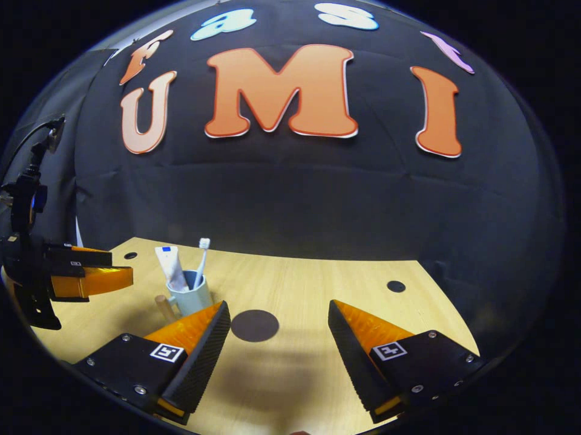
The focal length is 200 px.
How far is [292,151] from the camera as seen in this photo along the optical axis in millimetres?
433

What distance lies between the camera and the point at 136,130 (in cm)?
41.1

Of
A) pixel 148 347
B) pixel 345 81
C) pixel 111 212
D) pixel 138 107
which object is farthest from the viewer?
pixel 111 212

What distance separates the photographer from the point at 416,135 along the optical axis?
1.216ft

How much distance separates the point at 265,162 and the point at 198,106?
25.7cm

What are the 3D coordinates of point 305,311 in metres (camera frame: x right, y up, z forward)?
(0.035, -0.225, 0.367)

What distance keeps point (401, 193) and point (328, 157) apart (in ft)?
0.714

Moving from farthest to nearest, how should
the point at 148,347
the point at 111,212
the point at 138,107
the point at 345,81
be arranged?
1. the point at 111,212
2. the point at 138,107
3. the point at 345,81
4. the point at 148,347

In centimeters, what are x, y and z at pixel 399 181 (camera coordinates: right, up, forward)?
(27.9, 10.5, 43.4)

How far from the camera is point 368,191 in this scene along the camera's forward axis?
45.8 cm

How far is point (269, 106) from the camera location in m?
0.381

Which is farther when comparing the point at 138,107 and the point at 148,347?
the point at 138,107

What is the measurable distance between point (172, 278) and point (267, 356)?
0.226 metres

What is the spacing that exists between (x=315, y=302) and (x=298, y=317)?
0.199 ft

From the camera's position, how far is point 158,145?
17.28 inches

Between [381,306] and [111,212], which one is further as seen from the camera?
[111,212]

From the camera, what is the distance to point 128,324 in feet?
0.789

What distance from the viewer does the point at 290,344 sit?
0.275 m

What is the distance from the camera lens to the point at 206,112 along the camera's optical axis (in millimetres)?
392

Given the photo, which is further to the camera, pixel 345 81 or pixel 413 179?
pixel 413 179

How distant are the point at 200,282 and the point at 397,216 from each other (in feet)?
1.689

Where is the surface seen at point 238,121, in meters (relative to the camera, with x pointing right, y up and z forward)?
(-0.120, 0.264, 0.402)

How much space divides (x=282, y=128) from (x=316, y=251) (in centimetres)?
39.2
